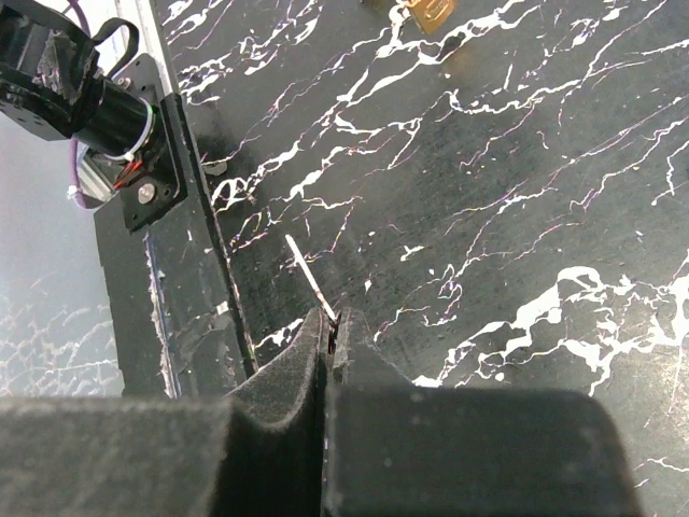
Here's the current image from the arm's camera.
Operator: which one is more distant the surface at (488, 46) or the surface at (599, 304)
Reply in plain English.
Robot: My answer is the surface at (488, 46).
Operator: which one is more distant the surface at (176, 242) or the surface at (61, 231)
Reply in plain English.
Robot: My answer is the surface at (61, 231).
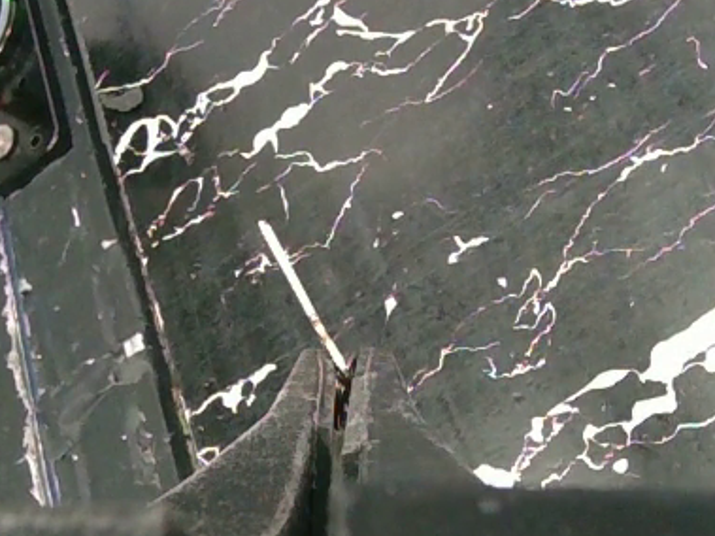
Operator: which one is more distant the surface at (597, 393) or the surface at (27, 402)
Reply in plain English.
Robot: My answer is the surface at (27, 402).
Operator: which one is more distant the surface at (214, 291) or the surface at (604, 42)
Reply in plain English.
Robot: My answer is the surface at (214, 291).
